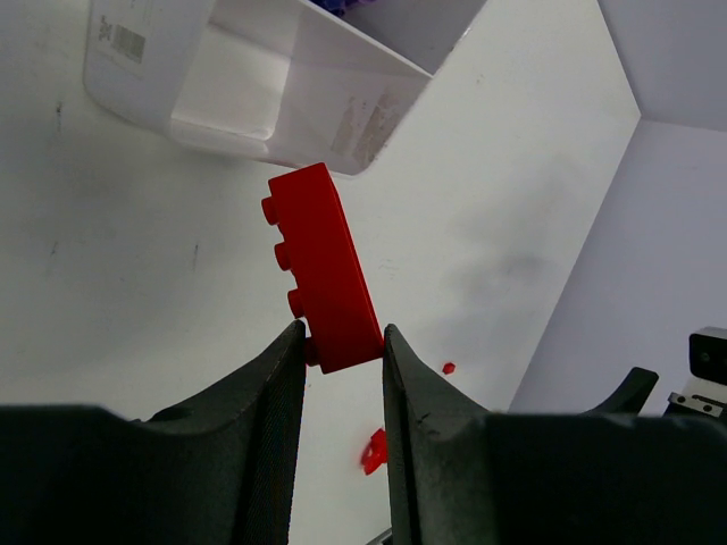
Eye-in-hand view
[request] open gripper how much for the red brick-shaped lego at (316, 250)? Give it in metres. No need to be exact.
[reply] 0.02
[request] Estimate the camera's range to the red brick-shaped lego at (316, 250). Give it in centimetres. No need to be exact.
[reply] 14
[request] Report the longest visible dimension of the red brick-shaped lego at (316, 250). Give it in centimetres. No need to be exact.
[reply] 6
